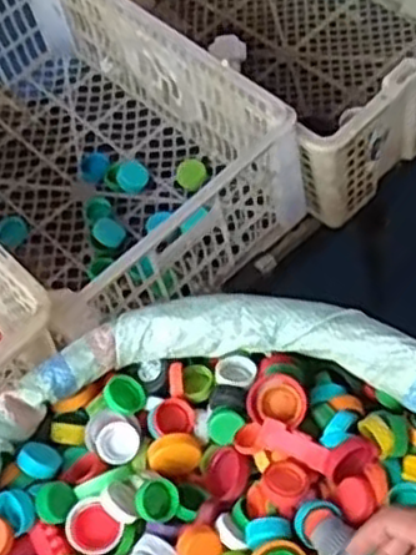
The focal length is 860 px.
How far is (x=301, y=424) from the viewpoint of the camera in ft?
2.01

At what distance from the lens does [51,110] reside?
102.8 cm

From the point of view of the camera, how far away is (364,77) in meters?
1.05

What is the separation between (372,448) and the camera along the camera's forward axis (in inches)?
23.29

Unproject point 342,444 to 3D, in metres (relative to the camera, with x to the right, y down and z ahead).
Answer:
(0.095, 0.117, 0.594)

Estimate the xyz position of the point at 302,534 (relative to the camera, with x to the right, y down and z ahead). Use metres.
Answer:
(0.064, 0.175, 0.573)

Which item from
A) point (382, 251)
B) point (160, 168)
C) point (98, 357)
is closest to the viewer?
point (98, 357)

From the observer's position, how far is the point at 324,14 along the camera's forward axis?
1.12m

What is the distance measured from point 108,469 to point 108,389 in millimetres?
64

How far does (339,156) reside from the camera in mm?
825

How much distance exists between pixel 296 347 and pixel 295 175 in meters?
0.24

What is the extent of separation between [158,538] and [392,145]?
50.5cm

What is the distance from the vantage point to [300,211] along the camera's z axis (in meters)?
0.87

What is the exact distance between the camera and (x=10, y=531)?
616 millimetres

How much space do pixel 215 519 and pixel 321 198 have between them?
1.314 feet

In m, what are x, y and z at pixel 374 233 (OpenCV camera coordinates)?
(0.262, -0.068, 1.355)

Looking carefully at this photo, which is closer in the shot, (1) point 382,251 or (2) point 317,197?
(2) point 317,197

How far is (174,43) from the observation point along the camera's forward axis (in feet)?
2.80

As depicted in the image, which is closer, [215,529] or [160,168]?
[215,529]

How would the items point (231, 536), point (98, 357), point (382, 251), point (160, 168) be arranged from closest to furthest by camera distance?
point (231, 536) < point (98, 357) < point (160, 168) < point (382, 251)

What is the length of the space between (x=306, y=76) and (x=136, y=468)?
60.3 cm

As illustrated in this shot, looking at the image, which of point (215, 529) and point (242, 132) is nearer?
point (215, 529)

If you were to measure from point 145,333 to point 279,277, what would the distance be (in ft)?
2.46
